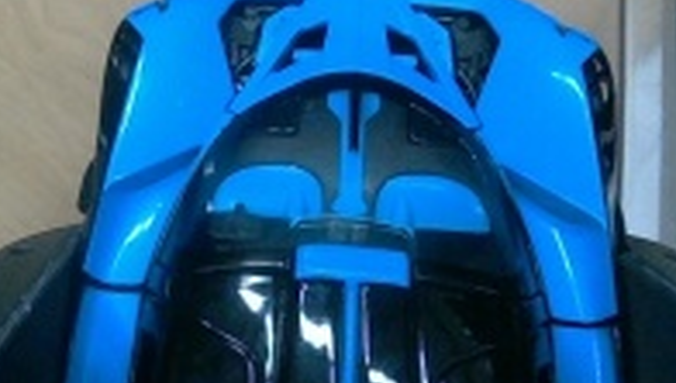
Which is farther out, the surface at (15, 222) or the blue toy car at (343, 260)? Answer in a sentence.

That would be the surface at (15, 222).

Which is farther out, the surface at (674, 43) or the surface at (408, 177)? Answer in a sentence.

That would be the surface at (674, 43).

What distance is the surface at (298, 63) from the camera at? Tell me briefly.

3.4 in from the camera.

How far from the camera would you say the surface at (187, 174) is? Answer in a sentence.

The camera is 3.2 in from the surface at (187, 174).

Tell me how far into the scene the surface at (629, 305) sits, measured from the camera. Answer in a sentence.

The surface at (629, 305) sits about 3.3 in away.

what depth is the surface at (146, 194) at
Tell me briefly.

3.1 in or so.

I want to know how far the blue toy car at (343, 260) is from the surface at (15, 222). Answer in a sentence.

That's roughly 8.5 in.

